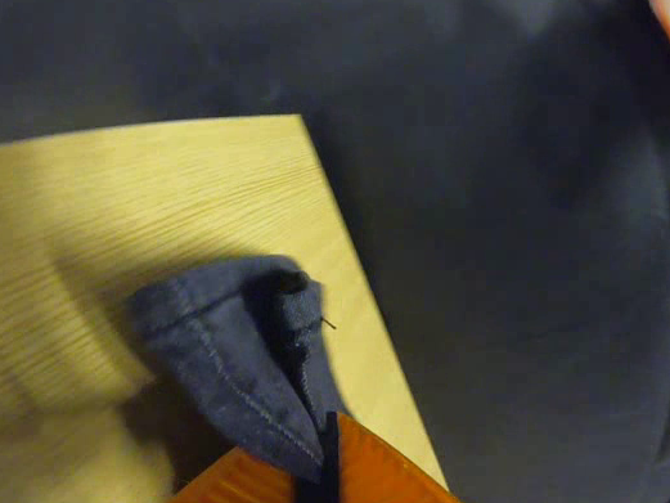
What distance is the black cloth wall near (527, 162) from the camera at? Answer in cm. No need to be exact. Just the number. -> 37
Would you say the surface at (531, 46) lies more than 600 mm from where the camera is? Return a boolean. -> false
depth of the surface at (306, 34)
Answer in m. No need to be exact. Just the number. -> 0.40
